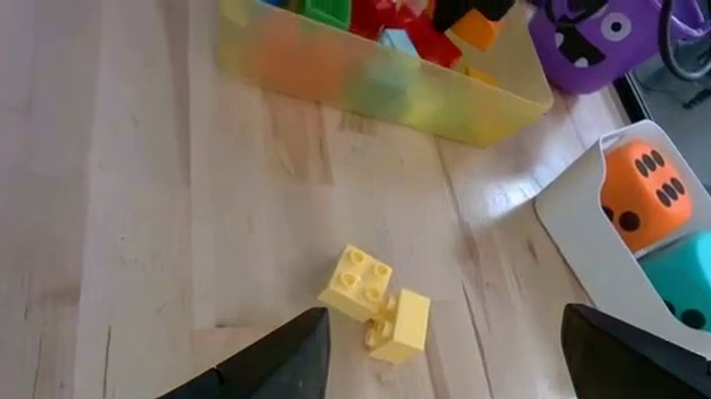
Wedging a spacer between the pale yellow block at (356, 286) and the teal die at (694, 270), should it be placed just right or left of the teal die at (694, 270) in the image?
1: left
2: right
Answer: 1
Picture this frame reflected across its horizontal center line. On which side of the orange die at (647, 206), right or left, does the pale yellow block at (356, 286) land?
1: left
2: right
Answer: 1
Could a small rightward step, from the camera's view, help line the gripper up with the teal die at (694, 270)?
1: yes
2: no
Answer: 1
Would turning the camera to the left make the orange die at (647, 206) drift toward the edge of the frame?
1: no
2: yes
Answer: 2
